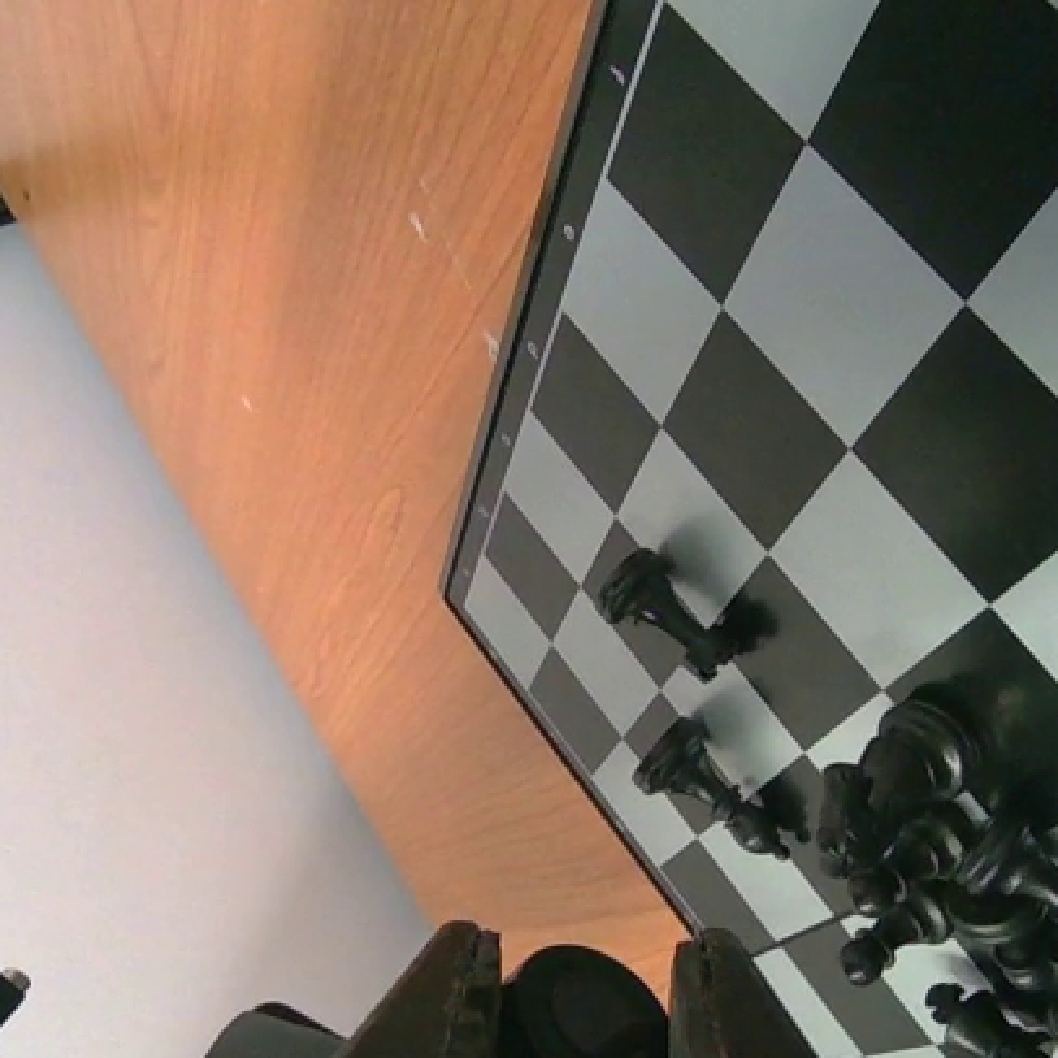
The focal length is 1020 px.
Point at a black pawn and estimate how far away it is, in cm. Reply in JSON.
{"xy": [638, 591], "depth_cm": 20.3}
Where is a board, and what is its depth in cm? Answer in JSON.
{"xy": [978, 331], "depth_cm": 13.1}
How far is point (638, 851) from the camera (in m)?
0.29
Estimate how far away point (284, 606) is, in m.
0.55
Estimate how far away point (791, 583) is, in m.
0.18
